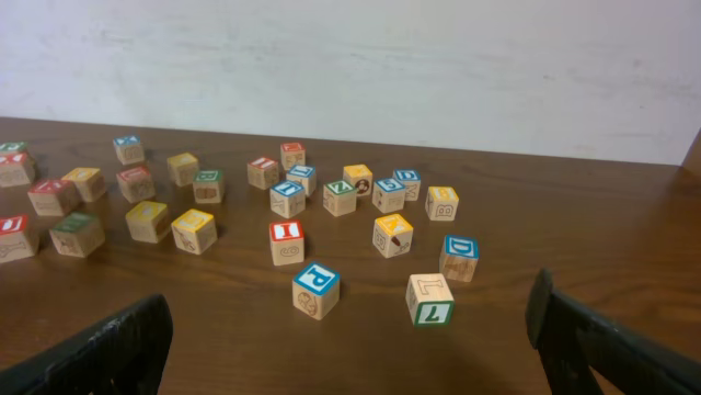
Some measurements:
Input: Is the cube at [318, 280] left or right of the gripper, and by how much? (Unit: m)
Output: I'd say 0.025 m left.
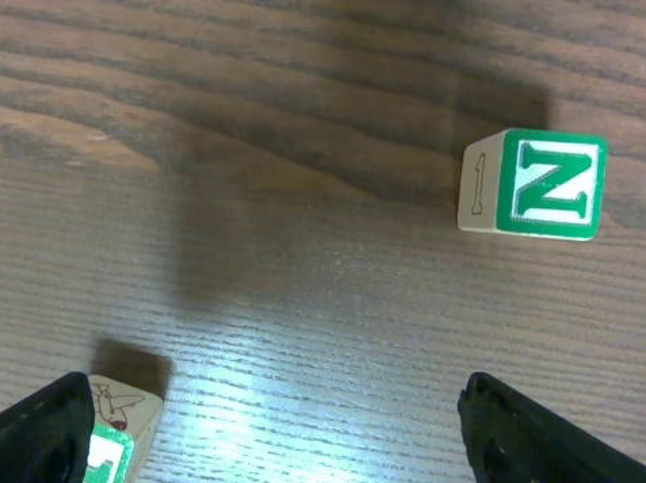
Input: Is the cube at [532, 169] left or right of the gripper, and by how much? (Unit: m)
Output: I'd say 0.074 m right.
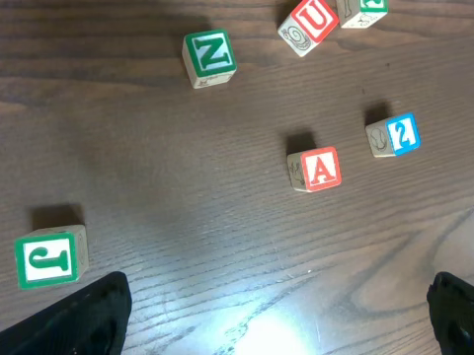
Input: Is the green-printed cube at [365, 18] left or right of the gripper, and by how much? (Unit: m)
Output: I'd say 0.074 m right.
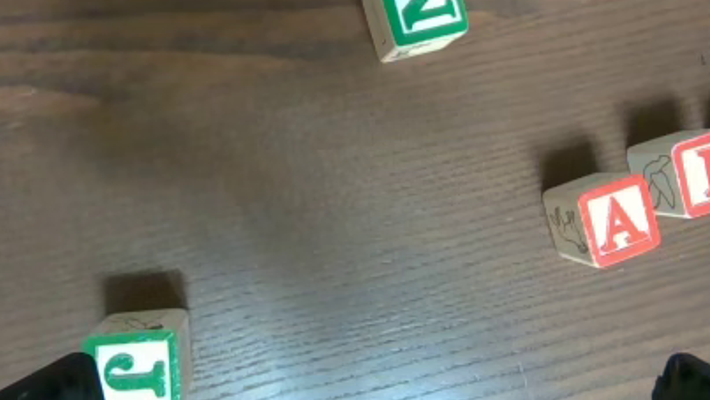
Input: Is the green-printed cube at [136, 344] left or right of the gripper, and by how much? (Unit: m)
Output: I'd say 0.078 m left.
